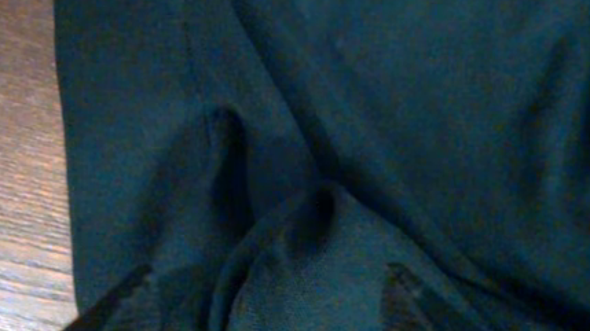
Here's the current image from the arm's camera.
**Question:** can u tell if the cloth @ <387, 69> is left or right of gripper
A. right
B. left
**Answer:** A

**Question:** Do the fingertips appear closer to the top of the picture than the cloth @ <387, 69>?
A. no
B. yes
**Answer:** A

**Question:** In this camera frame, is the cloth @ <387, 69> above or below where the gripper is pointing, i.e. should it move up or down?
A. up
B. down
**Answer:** A

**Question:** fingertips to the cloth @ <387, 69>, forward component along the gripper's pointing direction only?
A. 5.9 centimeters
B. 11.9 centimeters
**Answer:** B

